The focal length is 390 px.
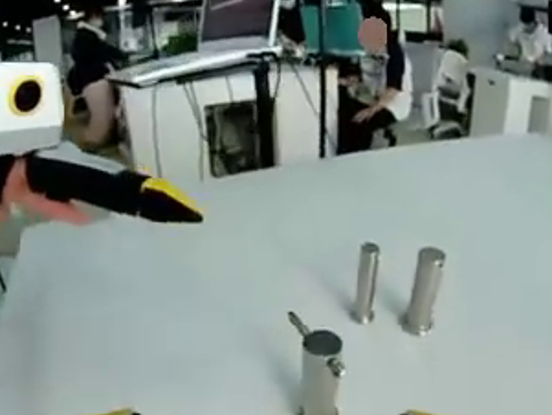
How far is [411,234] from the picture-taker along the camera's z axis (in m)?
0.406

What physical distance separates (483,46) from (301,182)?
5.325m

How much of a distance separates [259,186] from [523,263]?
35.1cm

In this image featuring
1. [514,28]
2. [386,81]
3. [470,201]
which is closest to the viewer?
[470,201]

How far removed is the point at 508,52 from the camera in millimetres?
3889

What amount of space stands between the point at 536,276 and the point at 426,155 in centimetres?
37.7

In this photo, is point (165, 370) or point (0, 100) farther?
point (165, 370)

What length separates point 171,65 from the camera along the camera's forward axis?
1.983 ft

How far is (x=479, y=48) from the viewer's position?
14.937 ft

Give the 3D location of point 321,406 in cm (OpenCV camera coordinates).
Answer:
(2.6, 10.7, 19.1)

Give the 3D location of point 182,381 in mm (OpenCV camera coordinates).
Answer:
(-61, 114, 233)

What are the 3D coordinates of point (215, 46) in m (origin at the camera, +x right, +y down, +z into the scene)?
(-0.129, -0.360, 0.811)

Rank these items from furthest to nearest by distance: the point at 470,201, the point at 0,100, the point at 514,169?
1. the point at 514,169
2. the point at 470,201
3. the point at 0,100

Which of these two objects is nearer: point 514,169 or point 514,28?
point 514,169

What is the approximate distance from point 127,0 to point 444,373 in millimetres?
5257

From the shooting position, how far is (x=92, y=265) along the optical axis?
369 millimetres

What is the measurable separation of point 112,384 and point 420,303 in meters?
0.223

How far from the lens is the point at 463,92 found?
3051 millimetres

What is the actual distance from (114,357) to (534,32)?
4688mm

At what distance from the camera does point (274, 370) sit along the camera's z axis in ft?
0.797

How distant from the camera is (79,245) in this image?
0.409 meters

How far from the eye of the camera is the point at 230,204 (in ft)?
1.601

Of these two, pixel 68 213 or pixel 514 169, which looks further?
pixel 514 169
